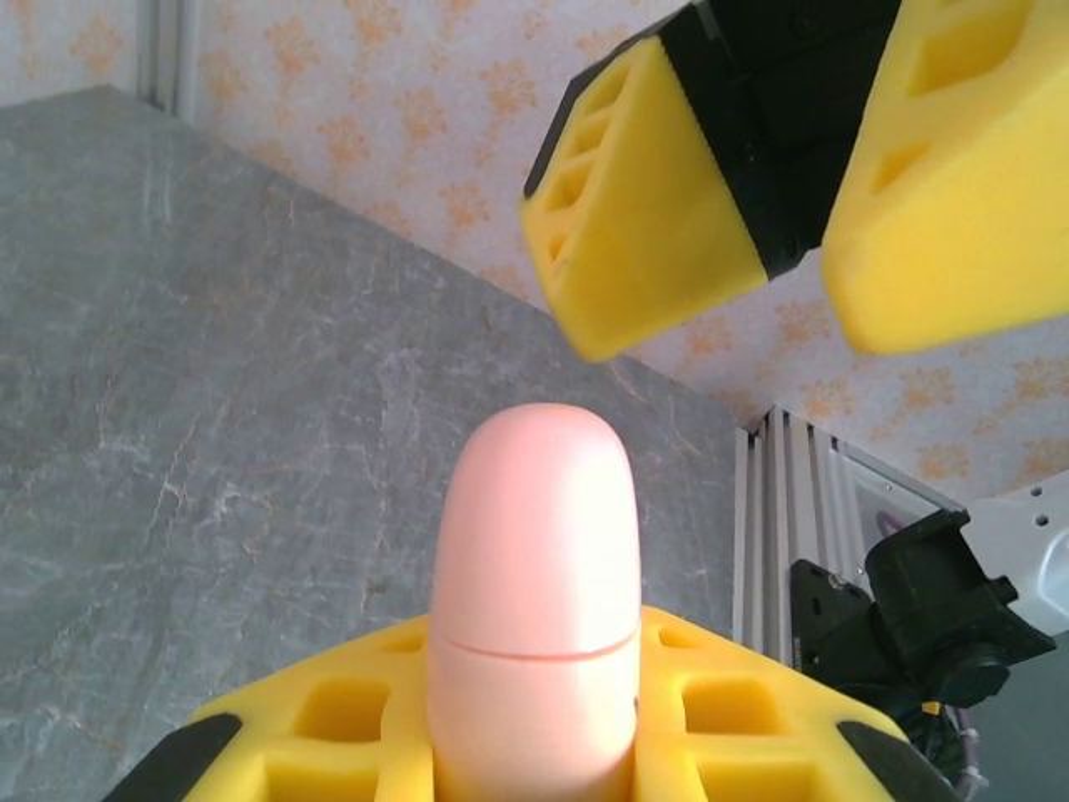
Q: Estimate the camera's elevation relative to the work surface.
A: The camera is at 336 mm.
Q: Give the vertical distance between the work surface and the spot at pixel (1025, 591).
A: Its height is 163 mm.
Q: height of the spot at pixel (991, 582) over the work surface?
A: It's 152 mm up.
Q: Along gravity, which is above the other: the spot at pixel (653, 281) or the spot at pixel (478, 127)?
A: It's the spot at pixel (653, 281).
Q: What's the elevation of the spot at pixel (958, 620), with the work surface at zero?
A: Its height is 130 mm.
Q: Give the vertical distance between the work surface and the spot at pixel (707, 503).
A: It's 0 mm up.
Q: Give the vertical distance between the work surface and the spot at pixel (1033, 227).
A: It's 327 mm up.
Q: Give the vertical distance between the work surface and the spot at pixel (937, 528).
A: Its height is 143 mm.
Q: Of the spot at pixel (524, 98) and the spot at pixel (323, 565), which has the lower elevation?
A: The spot at pixel (323, 565) is lower.
